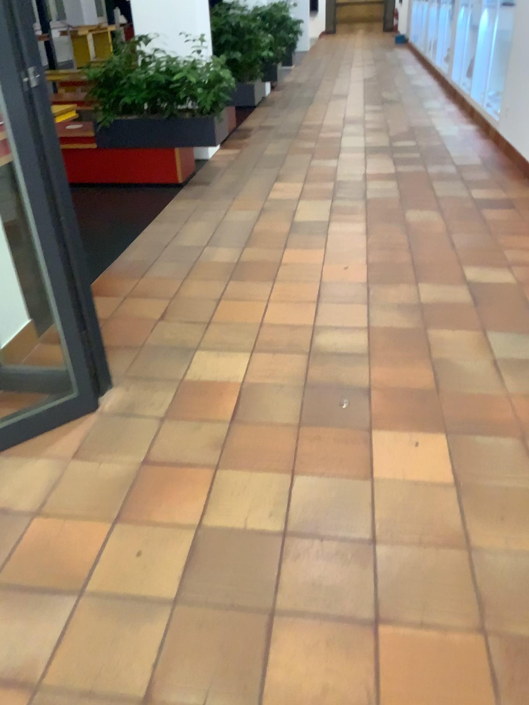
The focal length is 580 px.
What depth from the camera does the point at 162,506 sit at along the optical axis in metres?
1.79

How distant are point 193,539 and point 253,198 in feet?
11.1

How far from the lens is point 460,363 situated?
95.7 inches

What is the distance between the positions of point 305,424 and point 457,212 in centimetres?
265

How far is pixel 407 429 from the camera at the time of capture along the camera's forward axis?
6.81 ft

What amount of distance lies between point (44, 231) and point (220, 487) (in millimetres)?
1015

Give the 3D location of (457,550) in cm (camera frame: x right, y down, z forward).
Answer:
(54, 57, 161)

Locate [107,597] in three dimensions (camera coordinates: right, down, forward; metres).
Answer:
(-0.41, 0.66, 1.52)

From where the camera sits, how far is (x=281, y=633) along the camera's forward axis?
1.40 meters

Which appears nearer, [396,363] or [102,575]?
[102,575]

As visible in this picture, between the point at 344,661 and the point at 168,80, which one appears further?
the point at 168,80

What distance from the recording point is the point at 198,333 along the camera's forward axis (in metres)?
2.73

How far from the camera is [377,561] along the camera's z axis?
1.59 m

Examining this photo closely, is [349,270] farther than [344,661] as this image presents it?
Yes

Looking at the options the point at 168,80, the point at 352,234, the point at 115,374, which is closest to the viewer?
the point at 115,374

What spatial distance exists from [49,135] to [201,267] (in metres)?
1.63

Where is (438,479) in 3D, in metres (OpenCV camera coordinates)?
(0.55, 0.43, 1.85)

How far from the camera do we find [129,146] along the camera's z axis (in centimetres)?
463

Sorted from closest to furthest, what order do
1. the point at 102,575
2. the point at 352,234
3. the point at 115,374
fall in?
the point at 102,575, the point at 115,374, the point at 352,234

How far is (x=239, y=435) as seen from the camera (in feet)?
6.82

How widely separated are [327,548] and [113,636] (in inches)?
23.8

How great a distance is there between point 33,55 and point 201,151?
3.20m

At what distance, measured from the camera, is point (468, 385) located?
2289mm
